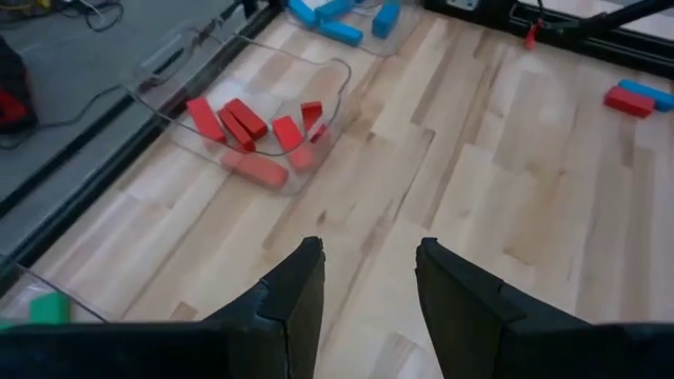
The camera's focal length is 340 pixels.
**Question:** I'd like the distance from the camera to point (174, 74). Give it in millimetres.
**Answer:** around 495 millimetres

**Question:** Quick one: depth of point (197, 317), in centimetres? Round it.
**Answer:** around 37 centimetres

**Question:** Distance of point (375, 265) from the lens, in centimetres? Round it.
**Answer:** around 40 centimetres

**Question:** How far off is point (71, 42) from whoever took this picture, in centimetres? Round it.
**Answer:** around 192 centimetres

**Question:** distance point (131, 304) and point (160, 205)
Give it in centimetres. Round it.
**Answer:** around 13 centimetres

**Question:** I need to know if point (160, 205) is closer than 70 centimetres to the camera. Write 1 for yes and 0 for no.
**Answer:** 1

